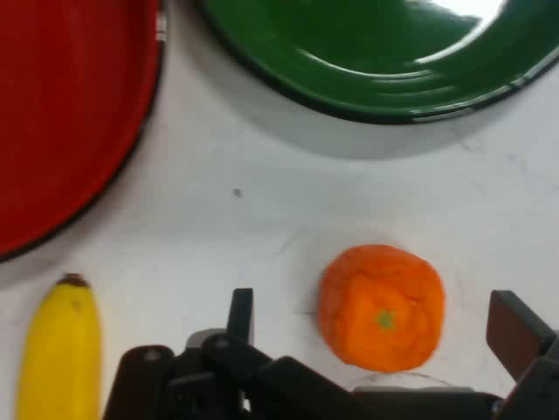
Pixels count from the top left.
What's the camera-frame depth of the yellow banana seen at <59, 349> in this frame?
25.5 centimetres.
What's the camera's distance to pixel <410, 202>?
28.5 centimetres.
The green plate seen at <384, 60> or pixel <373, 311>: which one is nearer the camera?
Pixel <373, 311>.
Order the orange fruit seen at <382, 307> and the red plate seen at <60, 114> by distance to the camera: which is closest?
The orange fruit.
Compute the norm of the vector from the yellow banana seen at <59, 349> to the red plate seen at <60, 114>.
12.4 centimetres.
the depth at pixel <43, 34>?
29.2 centimetres.
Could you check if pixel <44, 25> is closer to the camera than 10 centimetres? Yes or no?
No.
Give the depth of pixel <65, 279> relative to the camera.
28.0 centimetres.
